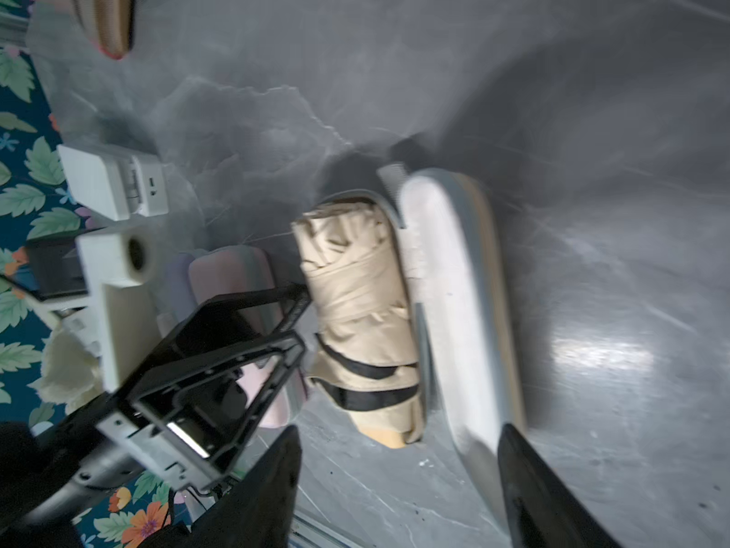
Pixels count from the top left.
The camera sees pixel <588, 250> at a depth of 14.4 cm.
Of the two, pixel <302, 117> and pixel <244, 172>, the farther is pixel <244, 172>.
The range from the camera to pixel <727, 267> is 11.6 cm.
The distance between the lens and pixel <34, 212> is 58.8 cm.
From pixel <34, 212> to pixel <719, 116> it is 86.4 cm.
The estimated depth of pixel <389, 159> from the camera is 19.8 cm.
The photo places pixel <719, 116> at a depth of 10.6 cm.
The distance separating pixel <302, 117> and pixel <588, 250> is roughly 20.6 cm.
